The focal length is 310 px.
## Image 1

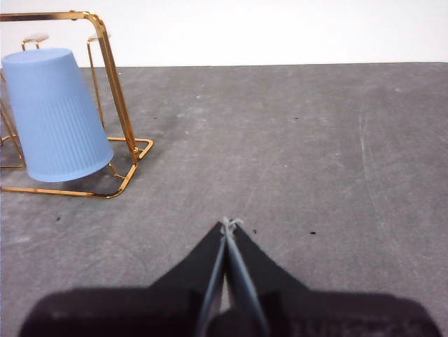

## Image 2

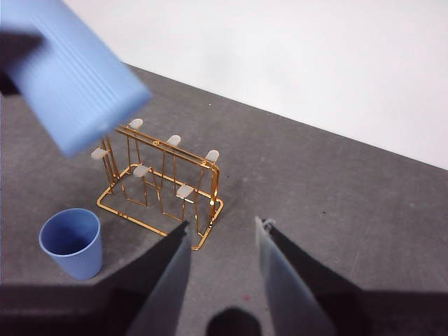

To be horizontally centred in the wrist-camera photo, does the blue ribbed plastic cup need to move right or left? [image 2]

Right

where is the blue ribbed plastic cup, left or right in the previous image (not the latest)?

Left

